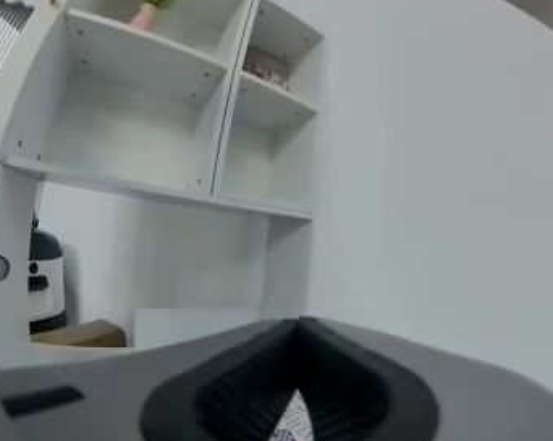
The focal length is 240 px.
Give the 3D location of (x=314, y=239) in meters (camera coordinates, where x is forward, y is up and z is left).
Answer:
(0.656, -0.054, -0.102)

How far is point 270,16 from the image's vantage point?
0.619 m

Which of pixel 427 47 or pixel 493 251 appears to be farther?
pixel 427 47

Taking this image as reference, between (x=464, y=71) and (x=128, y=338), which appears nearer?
(x=464, y=71)

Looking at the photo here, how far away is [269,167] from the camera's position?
849 millimetres

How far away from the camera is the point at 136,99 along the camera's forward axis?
607mm

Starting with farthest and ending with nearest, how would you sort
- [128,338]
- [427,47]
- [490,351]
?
[128,338]
[427,47]
[490,351]

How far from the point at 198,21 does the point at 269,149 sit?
516 millimetres

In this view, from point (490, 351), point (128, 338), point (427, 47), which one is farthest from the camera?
point (128, 338)

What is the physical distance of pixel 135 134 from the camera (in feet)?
2.027

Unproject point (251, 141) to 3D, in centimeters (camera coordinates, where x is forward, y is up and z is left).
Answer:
(80.7, 27.0, 8.9)

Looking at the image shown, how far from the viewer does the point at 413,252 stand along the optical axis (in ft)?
2.379

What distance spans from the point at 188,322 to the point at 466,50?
1.477m

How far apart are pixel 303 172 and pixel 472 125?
671 millimetres

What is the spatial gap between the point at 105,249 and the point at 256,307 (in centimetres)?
86.6

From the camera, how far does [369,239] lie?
767 mm

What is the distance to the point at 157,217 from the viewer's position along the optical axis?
1067 millimetres

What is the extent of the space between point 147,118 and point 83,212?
93.4 centimetres

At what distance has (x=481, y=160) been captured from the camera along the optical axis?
674 mm

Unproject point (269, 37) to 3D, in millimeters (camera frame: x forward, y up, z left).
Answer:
(715, 632, 37)

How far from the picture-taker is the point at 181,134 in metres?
0.688

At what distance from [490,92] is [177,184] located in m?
1.201

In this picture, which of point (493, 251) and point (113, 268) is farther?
point (113, 268)
